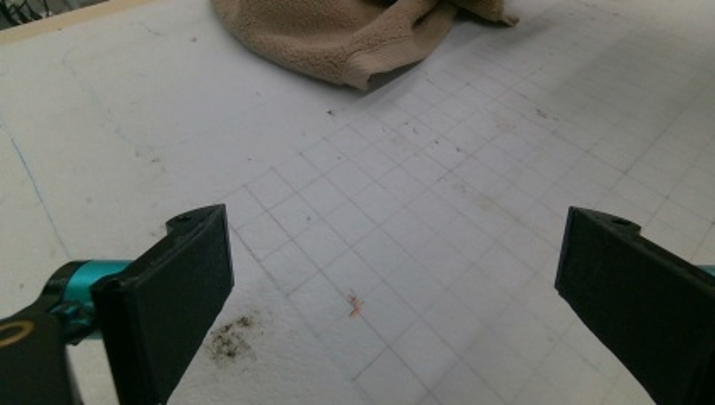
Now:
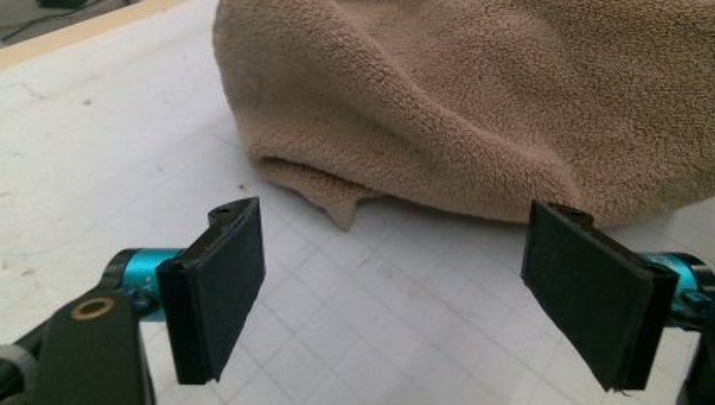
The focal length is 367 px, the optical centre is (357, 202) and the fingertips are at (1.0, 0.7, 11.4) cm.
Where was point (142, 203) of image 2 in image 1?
[243, 118]
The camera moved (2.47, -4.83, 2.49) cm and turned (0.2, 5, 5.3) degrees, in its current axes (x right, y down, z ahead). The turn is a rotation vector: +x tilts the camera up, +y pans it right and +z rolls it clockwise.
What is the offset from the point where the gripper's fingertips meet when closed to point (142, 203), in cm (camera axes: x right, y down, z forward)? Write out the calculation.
Match in image 1: (243, 118)
Lens distortion: small
With the camera's turn undone = (243, 118) rotated by (-0.2, -5, -5.3) degrees = (199, 129)
Disparity in y = 129 − 203 = -74 px
Pixels from centre = 129 − 202 = -73 px
Depth = (focal length × move down − pixels from centre × move ahead) ÷ disparity = (367 × (-4.83) − (-73) × 2.49) ÷ (-74) = (-1772.61 − (-181.77)) ÷ (-74) = -1590.84 ÷ (-74) = 21.5 cm
Right of the camera = (x − centre x) × depth ÷ focal length = (142 − 357) × 21.5 ÷ 367 = -12.6 cm
Down from the camera = (y − centre y) × depth ÷ focal length = (203 − 202) × 21.5 ÷ 367 = 0.1 cm
From the fingertips = (right, down, depth) − fingertips = (-12.6, 0.1, 21.5) − (1.0, 0.7, 11.4) = (-13.6, -0.6, 10.1) cm
Between the fingers? no
